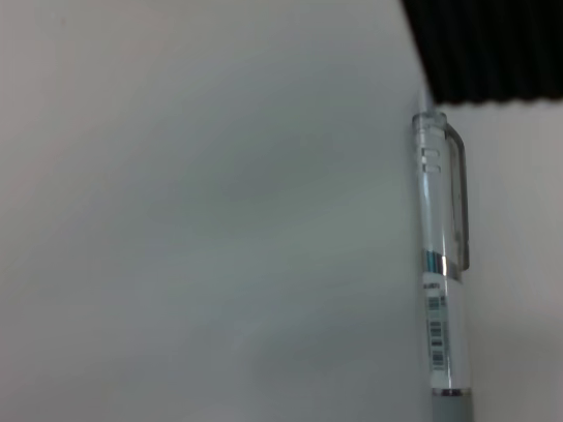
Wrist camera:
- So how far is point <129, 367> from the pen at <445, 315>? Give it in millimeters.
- About 97 mm, straight-line.
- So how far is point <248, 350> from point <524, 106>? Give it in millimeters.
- About 111 mm, straight-line.
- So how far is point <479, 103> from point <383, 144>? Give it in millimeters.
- About 31 mm, straight-line.
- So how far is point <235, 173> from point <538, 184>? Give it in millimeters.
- About 95 mm, straight-line.
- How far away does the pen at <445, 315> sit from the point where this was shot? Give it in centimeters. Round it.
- Somewhere near 18 cm.
